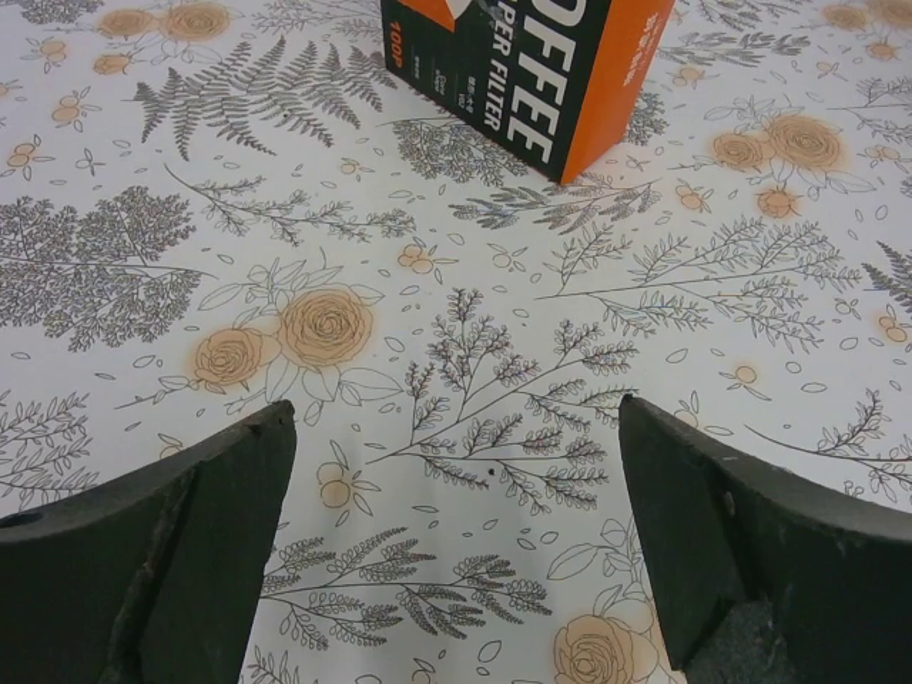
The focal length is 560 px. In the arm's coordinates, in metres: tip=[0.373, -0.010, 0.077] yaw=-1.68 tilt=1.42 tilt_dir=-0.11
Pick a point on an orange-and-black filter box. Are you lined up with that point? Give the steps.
Orange-and-black filter box: pixel (543, 74)
Going straight down, the gripper lands at: (455, 491)
Error right in the image ≈ 0.037 m
Error up in the image ≈ 0.167 m
Image right, in the arm's axes = (cos(yaw), sin(yaw)) = (cos(-1.68), sin(-1.68)) = (-0.109, -0.994)
Image up, in the arm's axes = (-sin(yaw), cos(yaw)) = (0.994, -0.109)
Move = error right × image right + error up × image up = 0.037 × (-0.109, -0.994) + 0.167 × (0.994, -0.109) = (0.162, -0.055) m
Goal = tip + move = (0.373, -0.010) + (0.162, -0.055) = (0.535, -0.065) m
Length of the move = √(0.162² + (-0.055)²) = 0.171 m
Lined up (within 0.02 m)? 0.171 ≥ 0.02, so no
